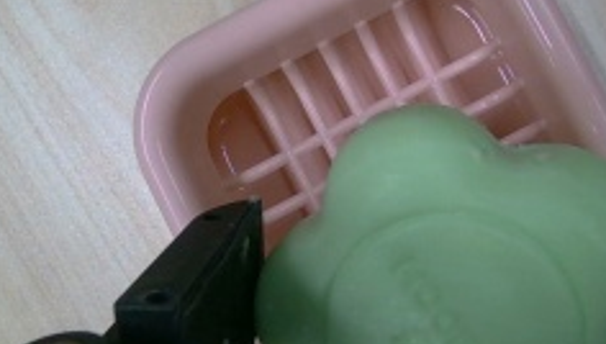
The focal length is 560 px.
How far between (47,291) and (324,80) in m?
0.09

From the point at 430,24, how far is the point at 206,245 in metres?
0.07

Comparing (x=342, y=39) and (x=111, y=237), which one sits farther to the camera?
(x=111, y=237)

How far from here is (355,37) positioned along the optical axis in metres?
0.12

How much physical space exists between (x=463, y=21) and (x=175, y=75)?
0.204 ft

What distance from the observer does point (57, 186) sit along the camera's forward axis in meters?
0.15

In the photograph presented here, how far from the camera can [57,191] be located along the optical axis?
15.2cm

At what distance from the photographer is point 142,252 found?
0.485ft

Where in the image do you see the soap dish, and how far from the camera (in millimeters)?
(163, 106), 113 millimeters

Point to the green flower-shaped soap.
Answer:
(460, 299)

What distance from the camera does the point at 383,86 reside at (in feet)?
0.41

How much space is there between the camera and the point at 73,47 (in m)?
0.15

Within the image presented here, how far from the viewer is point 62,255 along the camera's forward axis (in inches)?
5.97

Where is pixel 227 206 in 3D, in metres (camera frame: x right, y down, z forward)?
(-0.014, 0.007, 0.110)

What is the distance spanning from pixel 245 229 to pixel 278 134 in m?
0.04

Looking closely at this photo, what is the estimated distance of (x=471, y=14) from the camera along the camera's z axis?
0.12 meters

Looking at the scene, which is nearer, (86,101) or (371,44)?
(371,44)

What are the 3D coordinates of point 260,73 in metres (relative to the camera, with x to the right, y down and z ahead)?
(-0.008, -0.020, 0.116)

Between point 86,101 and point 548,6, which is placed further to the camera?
point 86,101
